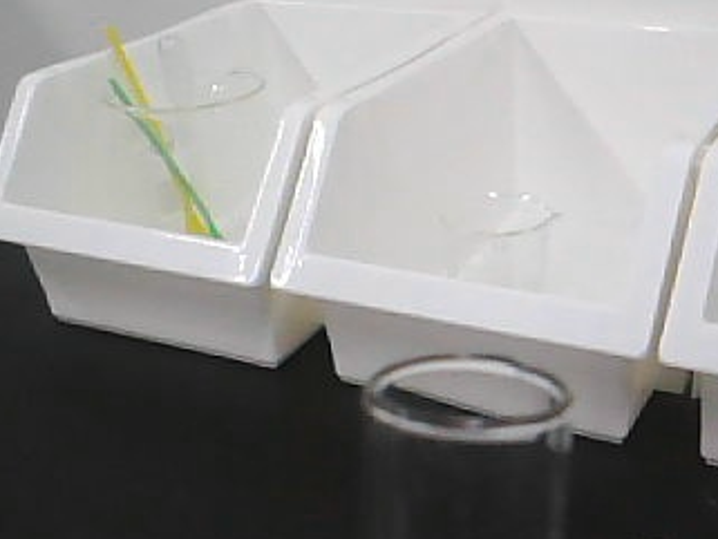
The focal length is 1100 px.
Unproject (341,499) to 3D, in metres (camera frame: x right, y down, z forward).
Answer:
(-0.007, 0.086, 0.410)

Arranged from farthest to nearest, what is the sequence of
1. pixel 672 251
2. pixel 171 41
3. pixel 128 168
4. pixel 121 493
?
pixel 171 41
pixel 128 168
pixel 121 493
pixel 672 251

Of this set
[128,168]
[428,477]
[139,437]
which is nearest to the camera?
[428,477]

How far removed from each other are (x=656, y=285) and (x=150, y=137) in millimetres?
275

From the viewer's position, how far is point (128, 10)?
713 mm

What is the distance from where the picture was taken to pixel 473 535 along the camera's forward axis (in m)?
0.093

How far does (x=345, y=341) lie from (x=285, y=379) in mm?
58

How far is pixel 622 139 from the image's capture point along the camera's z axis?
1.869ft

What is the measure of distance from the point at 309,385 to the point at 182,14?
300 mm

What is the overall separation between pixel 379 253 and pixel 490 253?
0.312ft

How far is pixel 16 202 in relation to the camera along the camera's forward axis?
51.6 cm

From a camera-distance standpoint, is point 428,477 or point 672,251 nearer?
point 428,477

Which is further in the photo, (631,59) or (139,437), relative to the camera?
(631,59)

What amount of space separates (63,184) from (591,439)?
270 mm

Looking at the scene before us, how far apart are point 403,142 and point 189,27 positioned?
174mm

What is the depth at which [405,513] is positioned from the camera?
0.313 ft

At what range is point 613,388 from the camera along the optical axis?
0.393 meters

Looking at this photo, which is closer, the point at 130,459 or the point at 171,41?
the point at 130,459

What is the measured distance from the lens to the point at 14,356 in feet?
1.764

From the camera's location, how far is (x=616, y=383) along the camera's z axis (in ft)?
1.282

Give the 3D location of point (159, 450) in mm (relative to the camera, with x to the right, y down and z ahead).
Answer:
(-80, 74, 452)

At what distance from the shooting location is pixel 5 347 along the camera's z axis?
1.791 ft

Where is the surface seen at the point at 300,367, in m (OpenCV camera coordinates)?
(-0.026, 0.045, 0.503)
